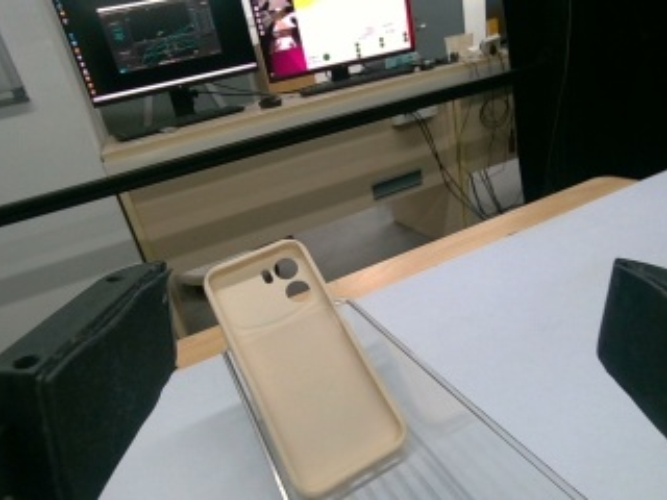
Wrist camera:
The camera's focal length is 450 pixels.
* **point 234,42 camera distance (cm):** 169.8
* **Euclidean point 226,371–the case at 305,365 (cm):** 13.6
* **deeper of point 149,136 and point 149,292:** point 149,136
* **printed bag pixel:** not in this picture
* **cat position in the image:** no cat in view
